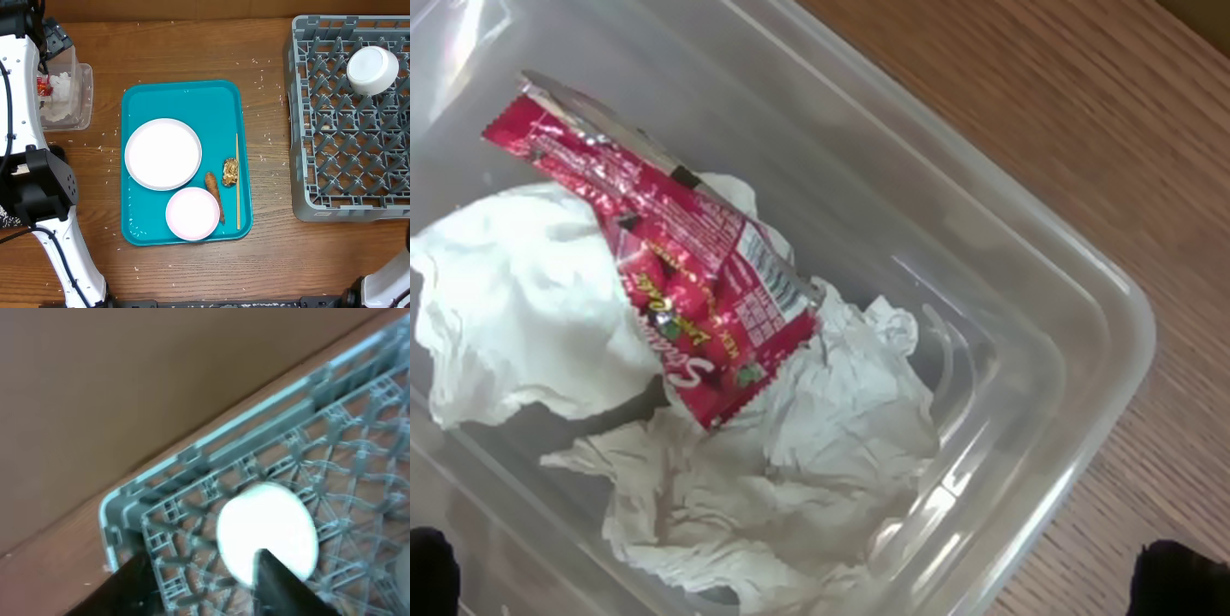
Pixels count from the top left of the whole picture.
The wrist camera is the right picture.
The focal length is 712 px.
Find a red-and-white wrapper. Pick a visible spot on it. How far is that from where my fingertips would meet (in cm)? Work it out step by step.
Where the fingertips would meet: at (789, 570), depth ≈ 9.5 cm
Red-and-white wrapper: at (668, 249), depth ≈ 25.5 cm
Forward = object depth - fingertip depth = 25.5 - 9.5 = 16.0 cm
Right of the fingertips ≈ -4.5 cm
Down from the fingertips ≈ -5.9 cm
Total distance = √(forward² + right² + down²) = √(16.0² + (-4.5)² + (-5.9)²) = 17.6 cm
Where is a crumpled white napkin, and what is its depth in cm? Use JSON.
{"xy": [753, 448], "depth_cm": 26.3}
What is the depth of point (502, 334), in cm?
27.2
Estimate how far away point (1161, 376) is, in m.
0.286
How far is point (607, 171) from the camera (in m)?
0.242
